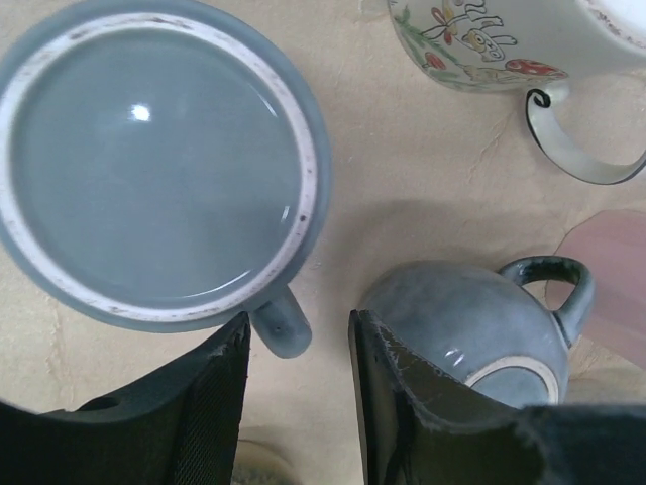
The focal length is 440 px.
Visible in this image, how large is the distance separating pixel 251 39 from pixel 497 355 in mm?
141

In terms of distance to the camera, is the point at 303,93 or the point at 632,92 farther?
the point at 632,92

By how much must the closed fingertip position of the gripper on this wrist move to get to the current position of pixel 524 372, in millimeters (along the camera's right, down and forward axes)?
(86, 26, 23)

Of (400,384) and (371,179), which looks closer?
(400,384)

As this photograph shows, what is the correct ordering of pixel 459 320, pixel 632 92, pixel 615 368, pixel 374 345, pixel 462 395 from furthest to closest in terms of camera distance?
pixel 615 368 > pixel 632 92 > pixel 459 320 > pixel 374 345 > pixel 462 395

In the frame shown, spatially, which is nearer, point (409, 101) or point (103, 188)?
point (103, 188)

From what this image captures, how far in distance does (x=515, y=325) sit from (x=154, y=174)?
0.474ft

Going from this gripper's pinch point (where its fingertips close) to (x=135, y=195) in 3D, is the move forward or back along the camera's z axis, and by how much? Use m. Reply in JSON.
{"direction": "back", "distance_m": 0.019}

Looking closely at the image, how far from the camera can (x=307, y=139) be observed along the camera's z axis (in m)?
0.133

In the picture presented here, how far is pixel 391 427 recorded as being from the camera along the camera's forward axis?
0.078 m

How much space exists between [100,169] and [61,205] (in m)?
0.015

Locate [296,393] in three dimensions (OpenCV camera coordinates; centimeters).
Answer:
(-1.6, 8.8, 25.1)

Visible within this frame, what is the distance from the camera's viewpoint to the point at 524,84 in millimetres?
184

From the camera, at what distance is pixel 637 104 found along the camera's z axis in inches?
9.86

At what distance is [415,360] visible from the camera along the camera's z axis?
100 mm

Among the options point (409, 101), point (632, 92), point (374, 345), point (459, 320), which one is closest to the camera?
point (374, 345)

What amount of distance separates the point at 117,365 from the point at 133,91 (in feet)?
0.519

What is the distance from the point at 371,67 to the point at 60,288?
0.167 m

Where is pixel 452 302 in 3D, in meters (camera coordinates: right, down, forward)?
(0.054, 0.025, 0.180)

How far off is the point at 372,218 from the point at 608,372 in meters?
0.213

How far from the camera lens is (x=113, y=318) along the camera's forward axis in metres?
0.137

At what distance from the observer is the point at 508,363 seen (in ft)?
0.550

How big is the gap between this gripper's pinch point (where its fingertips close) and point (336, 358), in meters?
0.111

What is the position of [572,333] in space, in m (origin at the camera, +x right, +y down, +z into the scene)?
(0.110, 0.040, 0.188)

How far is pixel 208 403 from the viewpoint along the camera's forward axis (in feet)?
0.292

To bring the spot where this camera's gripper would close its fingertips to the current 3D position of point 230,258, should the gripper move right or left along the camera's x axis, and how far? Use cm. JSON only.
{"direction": "left", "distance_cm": 2.5}

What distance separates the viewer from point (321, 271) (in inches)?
9.28
